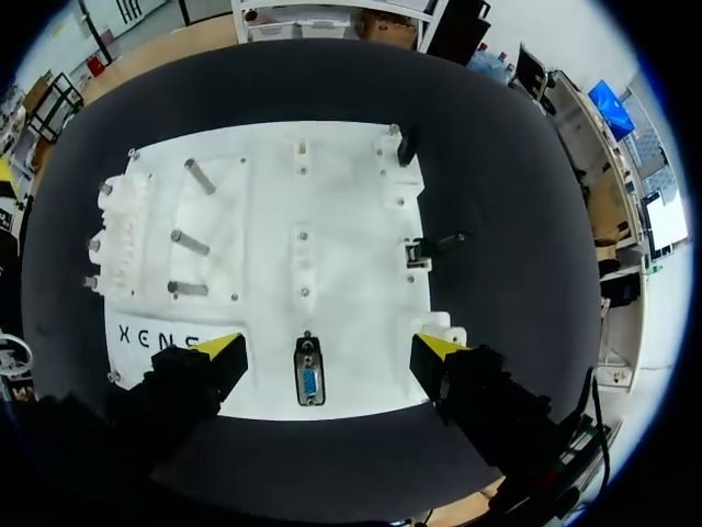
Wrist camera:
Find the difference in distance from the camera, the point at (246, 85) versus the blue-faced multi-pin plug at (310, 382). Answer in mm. 95 millimetres.
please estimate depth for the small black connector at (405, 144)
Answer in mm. 146 millimetres.
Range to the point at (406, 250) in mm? 154 millimetres.
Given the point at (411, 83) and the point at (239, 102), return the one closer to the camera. The point at (239, 102).
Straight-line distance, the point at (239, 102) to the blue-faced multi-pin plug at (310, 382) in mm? 265 millimetres.
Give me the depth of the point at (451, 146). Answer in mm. 209 millimetres.
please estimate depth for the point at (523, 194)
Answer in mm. 212 millimetres.
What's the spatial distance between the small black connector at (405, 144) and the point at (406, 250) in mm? 76 millimetres.
